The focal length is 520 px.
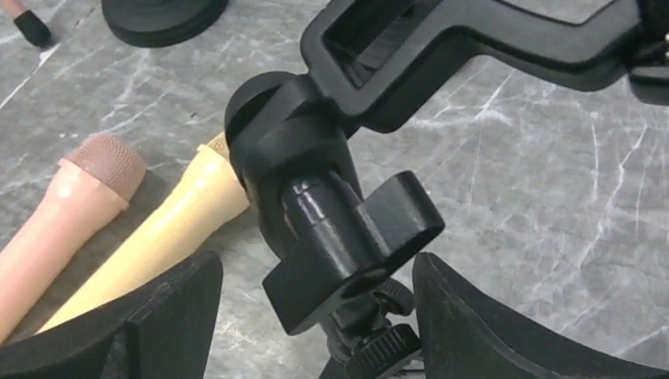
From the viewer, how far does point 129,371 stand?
83 mm

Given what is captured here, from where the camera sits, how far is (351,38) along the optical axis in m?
0.078

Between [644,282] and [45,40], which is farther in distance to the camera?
[45,40]

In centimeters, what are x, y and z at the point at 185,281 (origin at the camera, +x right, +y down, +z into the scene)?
(-3.3, 2.1, 11.5)

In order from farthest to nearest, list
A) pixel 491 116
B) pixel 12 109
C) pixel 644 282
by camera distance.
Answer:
pixel 12 109
pixel 491 116
pixel 644 282

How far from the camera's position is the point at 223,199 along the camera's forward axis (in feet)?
1.006

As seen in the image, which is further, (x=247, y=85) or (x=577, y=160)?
(x=577, y=160)

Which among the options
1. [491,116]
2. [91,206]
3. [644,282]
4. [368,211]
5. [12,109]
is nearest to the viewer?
[368,211]

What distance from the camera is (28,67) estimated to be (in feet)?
1.407

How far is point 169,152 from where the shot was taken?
1.218ft

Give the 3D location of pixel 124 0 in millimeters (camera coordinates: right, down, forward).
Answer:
(-173, -156, 429)

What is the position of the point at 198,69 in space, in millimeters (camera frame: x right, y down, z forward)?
(-106, -93, 405)

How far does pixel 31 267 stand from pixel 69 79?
0.179 metres

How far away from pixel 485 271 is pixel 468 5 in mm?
262

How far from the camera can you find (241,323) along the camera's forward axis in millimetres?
306

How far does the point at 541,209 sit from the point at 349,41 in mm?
274

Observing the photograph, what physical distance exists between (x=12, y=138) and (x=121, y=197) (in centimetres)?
14.0

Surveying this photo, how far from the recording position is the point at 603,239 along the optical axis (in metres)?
0.305

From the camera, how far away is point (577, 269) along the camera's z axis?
299 millimetres

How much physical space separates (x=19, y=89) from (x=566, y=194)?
0.419 metres

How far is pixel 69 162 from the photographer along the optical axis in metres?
0.317

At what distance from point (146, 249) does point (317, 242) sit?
9.94 inches
